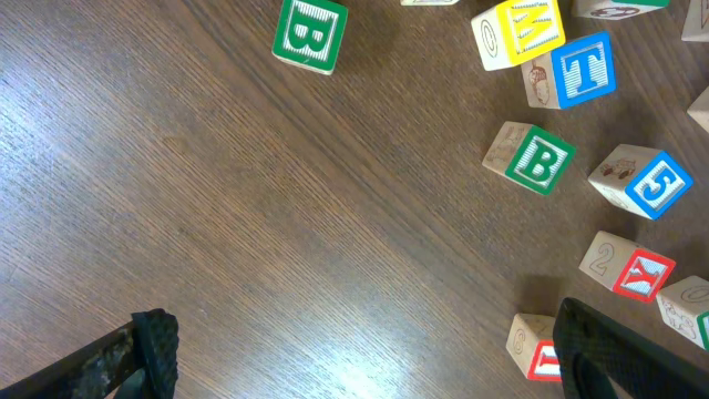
left/right + up/down from the tool axis to the block @ <314, 18>
In cm, please.
=> Left: 1.9 cm, up: 7.5 cm.
